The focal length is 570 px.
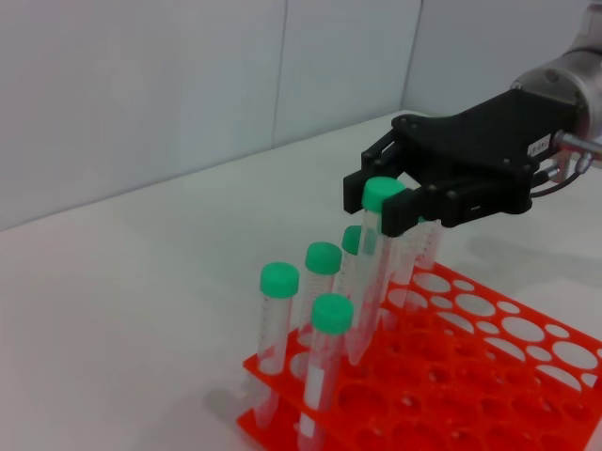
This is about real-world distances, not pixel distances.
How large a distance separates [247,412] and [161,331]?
111 millimetres

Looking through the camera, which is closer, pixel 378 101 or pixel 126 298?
pixel 126 298

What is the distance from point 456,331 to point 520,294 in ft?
0.59

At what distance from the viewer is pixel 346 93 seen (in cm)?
91.2

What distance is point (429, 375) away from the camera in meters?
0.36

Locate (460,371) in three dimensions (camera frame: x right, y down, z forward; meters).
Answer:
(0.105, 0.092, 0.367)

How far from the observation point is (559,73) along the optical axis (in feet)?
1.20

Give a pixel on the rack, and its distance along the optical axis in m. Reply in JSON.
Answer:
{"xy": [489, 377], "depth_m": 0.363}

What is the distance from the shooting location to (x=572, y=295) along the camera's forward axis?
565mm

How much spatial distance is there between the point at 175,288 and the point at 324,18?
47.8cm

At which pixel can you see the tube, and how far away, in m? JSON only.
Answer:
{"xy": [372, 272], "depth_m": 0.324}

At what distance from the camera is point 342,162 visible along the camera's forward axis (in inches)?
31.31

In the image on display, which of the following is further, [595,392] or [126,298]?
[126,298]

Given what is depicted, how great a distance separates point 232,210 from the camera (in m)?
0.62

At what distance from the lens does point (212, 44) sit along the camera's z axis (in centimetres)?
64.5

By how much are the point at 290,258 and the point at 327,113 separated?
0.40m

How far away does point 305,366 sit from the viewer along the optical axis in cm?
35.2

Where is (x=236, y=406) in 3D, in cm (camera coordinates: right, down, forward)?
(-3.8, 11.8, 37.9)

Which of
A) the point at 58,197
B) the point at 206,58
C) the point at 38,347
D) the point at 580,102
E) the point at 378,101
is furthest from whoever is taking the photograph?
the point at 378,101
